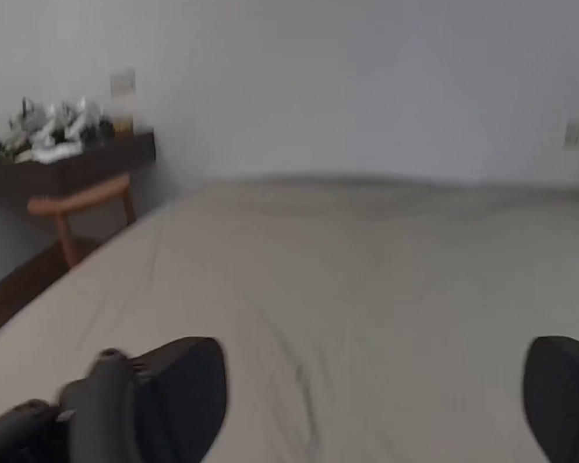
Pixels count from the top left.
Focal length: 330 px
From where the picture was taken, the surface at x=312, y=66 is about 1.22 metres away.
The distance from the camera to the surface at x=483, y=400 is 0.40 metres.
Comparing how far the surface at x=175, y=87 and the surface at x=327, y=257 are from the camera, the farther is the surface at x=175, y=87.
Between the surface at x=347, y=264 and the surface at x=358, y=366, the one lying at greater depth is the surface at x=347, y=264.
